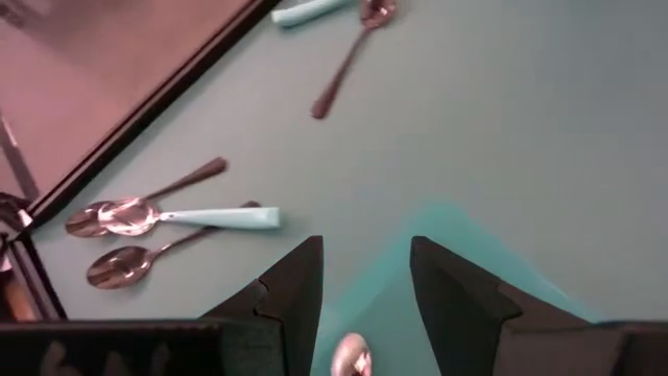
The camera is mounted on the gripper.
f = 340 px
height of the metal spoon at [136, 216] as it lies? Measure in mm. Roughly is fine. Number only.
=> 18
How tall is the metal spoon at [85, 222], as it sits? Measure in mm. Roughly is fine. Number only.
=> 18
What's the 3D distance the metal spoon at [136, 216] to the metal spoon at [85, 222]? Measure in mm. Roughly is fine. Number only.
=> 57
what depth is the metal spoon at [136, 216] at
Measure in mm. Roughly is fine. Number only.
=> 333
